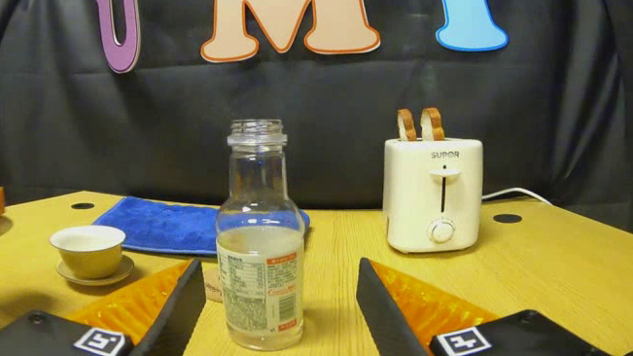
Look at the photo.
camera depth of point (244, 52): 533 millimeters
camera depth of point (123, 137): 610 millimeters
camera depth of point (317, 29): 511 millimeters
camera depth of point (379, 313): 120 millimeters
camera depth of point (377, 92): 535 millimeters
